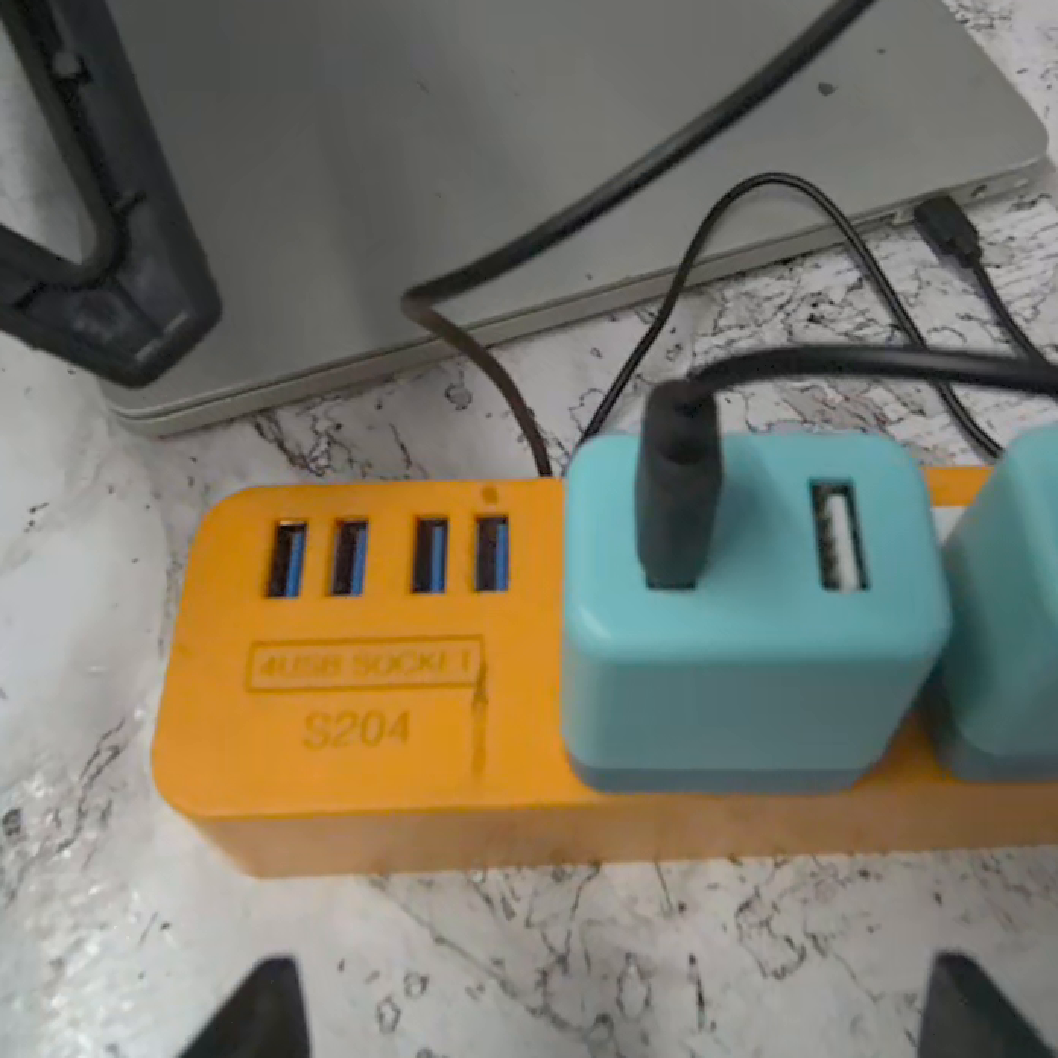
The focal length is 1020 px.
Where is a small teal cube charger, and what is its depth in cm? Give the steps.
Pixel: (750, 681)
Edge pixels: (563, 613), (947, 613)
Apparent size = 947 - 563 = 384 px
Real size ≈ 4.0 cm
Depth = focal length · real size / apparent size = 1020 · 4.0 / 384 = 10.6 cm
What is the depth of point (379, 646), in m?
0.149
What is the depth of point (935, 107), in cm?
24.6
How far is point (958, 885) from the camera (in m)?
0.166
